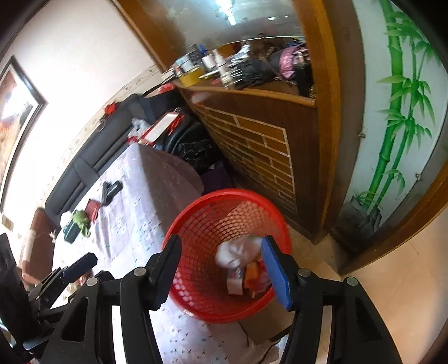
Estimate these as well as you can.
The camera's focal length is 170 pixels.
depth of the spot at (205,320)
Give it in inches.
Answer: 7.1
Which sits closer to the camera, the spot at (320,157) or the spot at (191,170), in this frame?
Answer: spot at (320,157)
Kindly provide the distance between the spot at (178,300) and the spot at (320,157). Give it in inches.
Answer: 16.1
